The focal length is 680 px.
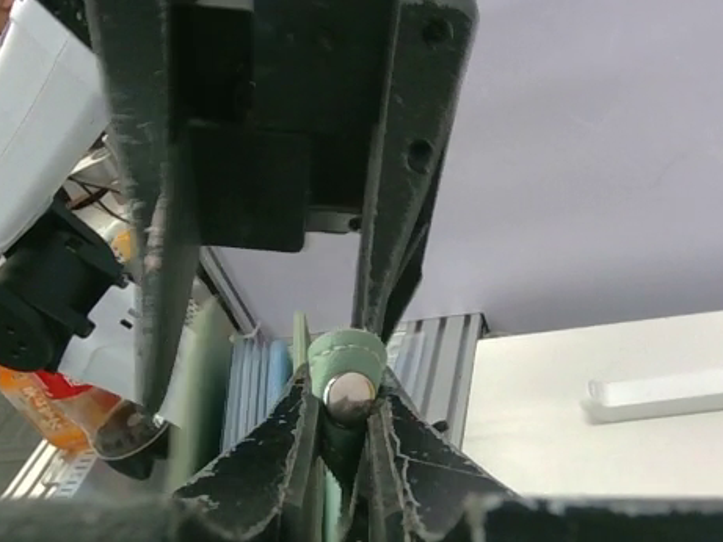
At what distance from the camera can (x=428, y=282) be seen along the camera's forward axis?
0.774 meters

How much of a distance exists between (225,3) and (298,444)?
5.66 inches

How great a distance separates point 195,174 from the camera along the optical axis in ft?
0.728

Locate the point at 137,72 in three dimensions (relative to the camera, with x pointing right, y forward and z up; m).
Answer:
(-0.060, 0.181, 0.053)

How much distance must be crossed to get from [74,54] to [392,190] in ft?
0.601

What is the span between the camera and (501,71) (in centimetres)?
60.5

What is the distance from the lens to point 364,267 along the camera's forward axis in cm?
19.0

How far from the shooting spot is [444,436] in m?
0.648

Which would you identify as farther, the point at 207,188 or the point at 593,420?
the point at 593,420

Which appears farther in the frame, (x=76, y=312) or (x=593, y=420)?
(x=593, y=420)

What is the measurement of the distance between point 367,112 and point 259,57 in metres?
0.035

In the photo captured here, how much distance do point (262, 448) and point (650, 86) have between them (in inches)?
22.92

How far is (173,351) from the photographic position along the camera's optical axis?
0.647ft

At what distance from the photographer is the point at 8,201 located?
36.4 centimetres

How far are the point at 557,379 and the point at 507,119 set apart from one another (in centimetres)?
25.3

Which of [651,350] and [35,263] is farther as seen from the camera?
[651,350]

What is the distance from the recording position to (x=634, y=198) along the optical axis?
0.649 meters

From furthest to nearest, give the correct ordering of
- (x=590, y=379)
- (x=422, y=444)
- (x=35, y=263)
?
1. (x=590, y=379)
2. (x=35, y=263)
3. (x=422, y=444)

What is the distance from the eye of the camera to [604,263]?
0.700 metres

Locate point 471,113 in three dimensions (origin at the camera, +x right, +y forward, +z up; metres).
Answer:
(0.102, 0.637, 0.146)

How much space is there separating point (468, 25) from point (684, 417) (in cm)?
50.0

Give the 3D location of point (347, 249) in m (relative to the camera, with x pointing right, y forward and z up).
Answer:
(-0.016, 0.773, 0.023)

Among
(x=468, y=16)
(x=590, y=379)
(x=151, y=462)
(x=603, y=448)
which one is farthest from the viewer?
(x=151, y=462)
